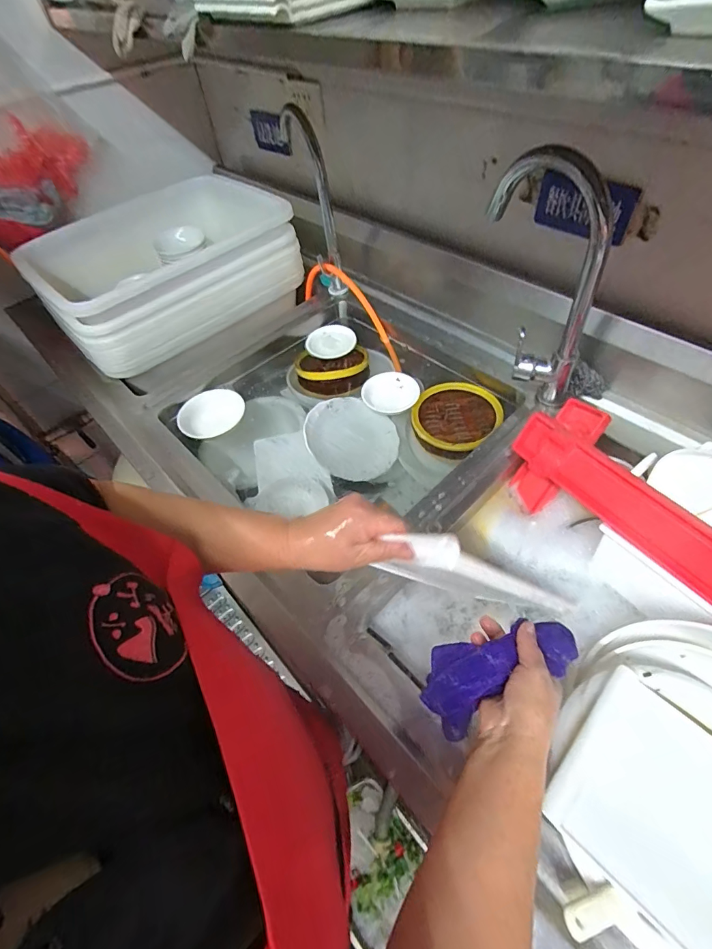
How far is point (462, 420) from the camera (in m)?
0.771
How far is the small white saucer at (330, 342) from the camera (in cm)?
96.9
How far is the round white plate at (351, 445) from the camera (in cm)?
79.8
